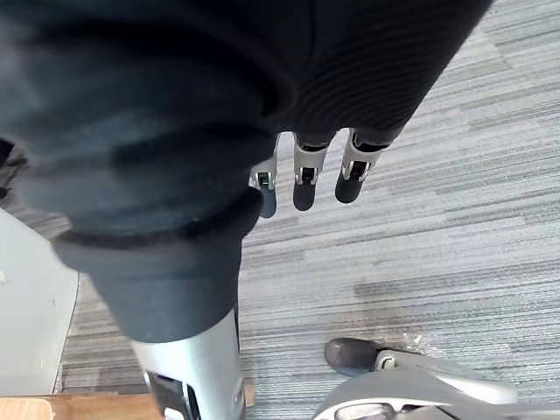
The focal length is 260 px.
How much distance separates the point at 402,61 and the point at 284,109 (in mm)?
30

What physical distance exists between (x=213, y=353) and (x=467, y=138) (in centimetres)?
81.5

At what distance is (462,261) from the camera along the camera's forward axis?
0.542 meters

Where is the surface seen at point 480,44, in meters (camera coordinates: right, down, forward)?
(0.635, -0.534, 0.798)

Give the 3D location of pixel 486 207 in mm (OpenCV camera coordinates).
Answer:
(467, -26, 576)

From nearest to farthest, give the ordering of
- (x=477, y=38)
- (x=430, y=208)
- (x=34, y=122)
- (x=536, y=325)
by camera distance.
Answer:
(x=34, y=122), (x=536, y=325), (x=430, y=208), (x=477, y=38)

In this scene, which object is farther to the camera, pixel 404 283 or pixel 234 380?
pixel 404 283

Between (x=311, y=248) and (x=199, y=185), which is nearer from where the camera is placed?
(x=199, y=185)

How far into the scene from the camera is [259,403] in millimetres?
522

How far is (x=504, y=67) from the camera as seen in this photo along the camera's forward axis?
73.3cm

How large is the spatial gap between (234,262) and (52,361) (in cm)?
89.9

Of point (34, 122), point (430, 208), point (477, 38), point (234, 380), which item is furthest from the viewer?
point (477, 38)

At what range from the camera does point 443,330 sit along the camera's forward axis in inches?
19.58

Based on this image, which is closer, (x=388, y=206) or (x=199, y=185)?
(x=199, y=185)

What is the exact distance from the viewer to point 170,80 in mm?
43

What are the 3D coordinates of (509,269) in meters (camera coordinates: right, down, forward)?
(0.462, 0.097, 0.513)

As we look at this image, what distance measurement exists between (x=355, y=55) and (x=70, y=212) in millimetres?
69

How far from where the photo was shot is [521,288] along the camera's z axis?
1.621 feet

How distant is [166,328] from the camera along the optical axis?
0.209 ft

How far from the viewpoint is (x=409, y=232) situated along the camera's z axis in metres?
0.595

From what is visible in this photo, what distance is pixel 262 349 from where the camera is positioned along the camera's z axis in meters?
0.566

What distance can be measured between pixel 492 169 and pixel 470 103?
219 millimetres

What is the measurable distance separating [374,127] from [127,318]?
0.303 feet
